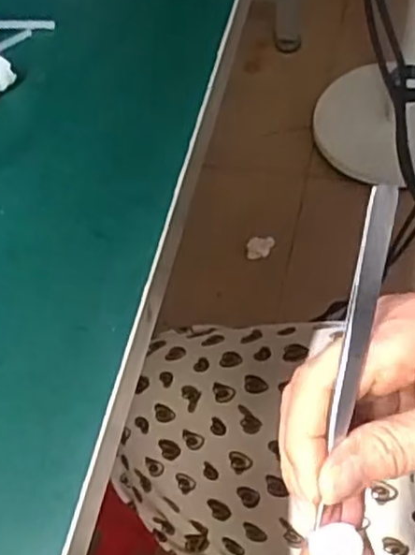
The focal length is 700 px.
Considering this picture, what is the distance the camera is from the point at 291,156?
1.15 m

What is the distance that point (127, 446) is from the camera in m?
0.56

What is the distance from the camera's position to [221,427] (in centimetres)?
50.5

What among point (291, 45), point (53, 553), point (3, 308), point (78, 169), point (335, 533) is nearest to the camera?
point (53, 553)

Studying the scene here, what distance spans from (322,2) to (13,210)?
4.007 feet

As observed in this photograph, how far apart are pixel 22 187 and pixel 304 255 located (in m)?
0.83

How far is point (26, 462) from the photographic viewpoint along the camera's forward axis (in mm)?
242

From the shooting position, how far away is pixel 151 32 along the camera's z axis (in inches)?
14.42

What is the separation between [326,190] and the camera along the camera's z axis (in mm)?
1108

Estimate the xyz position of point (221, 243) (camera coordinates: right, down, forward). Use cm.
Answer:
(2.3, -4.8, 110.1)

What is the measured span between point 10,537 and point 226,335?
13.43 inches

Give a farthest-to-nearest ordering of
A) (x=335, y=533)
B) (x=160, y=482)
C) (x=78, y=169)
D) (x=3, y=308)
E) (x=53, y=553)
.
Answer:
(x=160, y=482) → (x=78, y=169) → (x=3, y=308) → (x=335, y=533) → (x=53, y=553)

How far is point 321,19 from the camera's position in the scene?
144.2 cm

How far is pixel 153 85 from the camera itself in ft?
1.13

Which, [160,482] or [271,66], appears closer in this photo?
[160,482]

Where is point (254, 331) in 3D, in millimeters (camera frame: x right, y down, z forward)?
(37, 43, 547)

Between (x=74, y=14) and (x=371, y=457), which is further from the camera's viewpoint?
(x=74, y=14)

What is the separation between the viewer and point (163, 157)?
1.063ft

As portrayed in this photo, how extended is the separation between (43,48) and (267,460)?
29.4 cm

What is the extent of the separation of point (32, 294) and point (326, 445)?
0.13m

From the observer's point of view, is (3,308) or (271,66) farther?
(271,66)

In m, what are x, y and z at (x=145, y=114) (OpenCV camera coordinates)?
(-0.029, -0.074, 0.339)

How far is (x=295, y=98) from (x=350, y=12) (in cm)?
28.0
